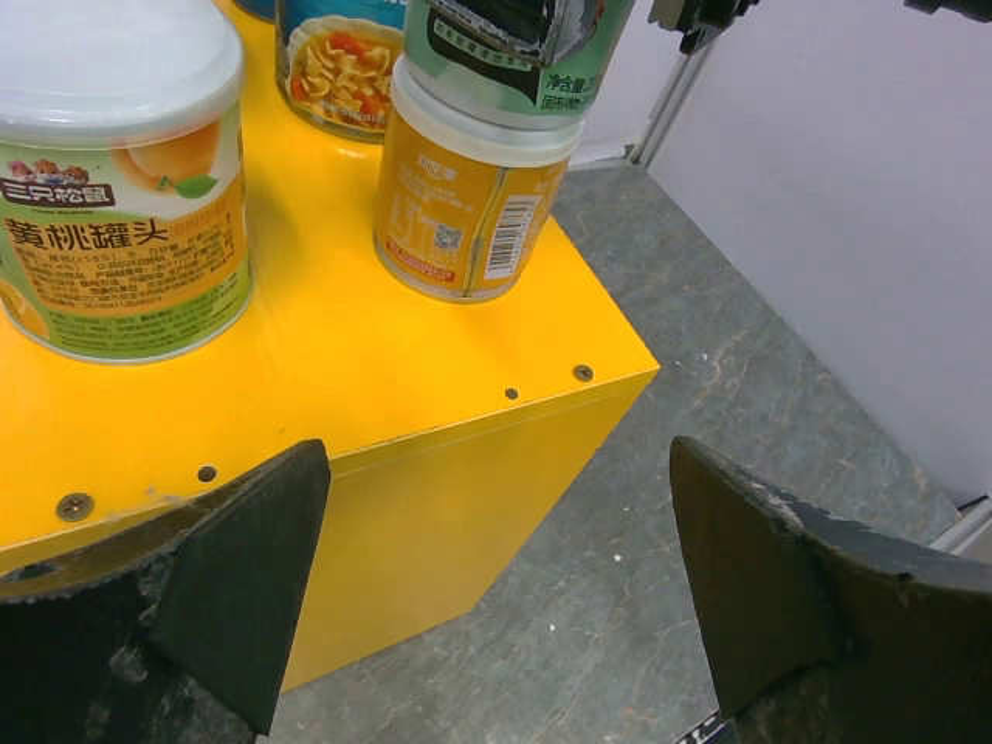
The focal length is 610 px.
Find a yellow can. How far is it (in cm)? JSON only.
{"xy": [467, 182], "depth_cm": 19.7}
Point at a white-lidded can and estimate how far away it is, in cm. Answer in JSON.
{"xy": [126, 267], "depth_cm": 15.7}
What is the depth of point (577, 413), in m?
0.247
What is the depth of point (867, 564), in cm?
7.1
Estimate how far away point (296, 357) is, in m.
0.203
